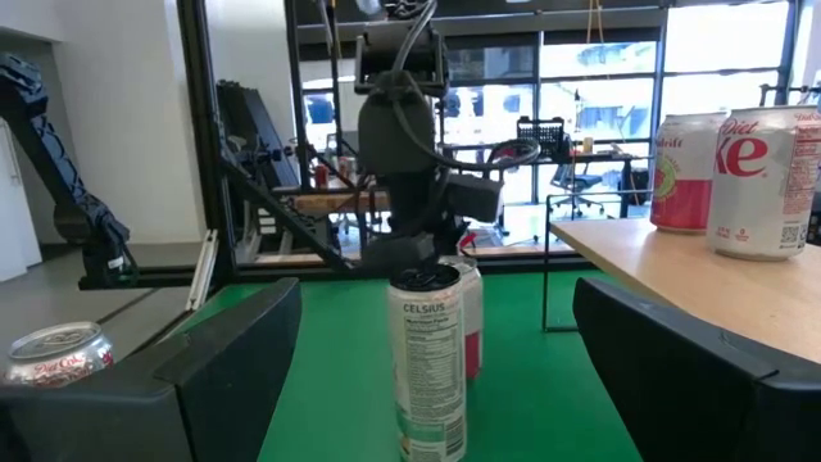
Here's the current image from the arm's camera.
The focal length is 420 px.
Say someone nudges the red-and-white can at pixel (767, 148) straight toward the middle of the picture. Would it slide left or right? left
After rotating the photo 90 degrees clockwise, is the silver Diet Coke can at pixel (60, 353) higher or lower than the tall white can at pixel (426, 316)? higher
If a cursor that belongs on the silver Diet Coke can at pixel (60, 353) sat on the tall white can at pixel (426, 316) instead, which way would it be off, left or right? right
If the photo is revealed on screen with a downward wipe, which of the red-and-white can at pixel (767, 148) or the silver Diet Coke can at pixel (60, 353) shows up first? the red-and-white can
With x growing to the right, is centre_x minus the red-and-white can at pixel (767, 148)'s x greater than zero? no
